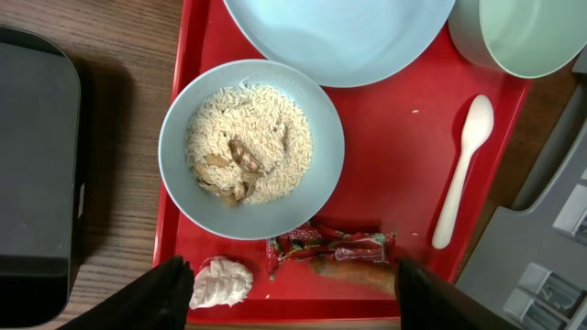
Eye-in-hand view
Query: Across the image, toward the candy wrapper at x=315, y=239, which way does the white spoon at x=478, y=127 need to go? Left or right?
A. left B. right
Result: A
Query: Which side of the jaws is the small pale blue-white bowl at x=248, y=221 on in the picture, left or right?
A. left B. right
Result: A
Query: Direction in the image for moving the white spoon at x=478, y=127 to the candy wrapper at x=315, y=239? Pick up or down.
A. up B. down
Result: B
Query: Looking at the frame, which way is the white spoon at x=478, y=127 from the small pale blue-white bowl at x=248, y=221, up or down?
A. up B. down
Result: A
Query: With a forward move of 100mm, do the fingertips end up short of where they'd be level with the white spoon at x=478, y=127?
A. No B. Yes
Result: B
